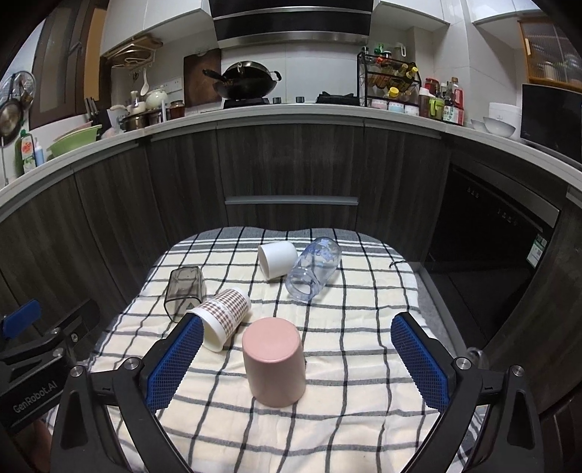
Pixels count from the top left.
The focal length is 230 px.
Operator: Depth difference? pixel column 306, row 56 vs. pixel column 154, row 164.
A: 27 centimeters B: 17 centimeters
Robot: B
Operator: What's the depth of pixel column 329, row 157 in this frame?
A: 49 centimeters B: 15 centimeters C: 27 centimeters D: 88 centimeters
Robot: D
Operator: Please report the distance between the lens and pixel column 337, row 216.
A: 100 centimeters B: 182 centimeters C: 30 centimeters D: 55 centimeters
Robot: A
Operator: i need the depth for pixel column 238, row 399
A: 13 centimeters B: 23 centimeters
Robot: B
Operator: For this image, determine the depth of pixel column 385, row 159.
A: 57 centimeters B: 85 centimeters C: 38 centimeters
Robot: B
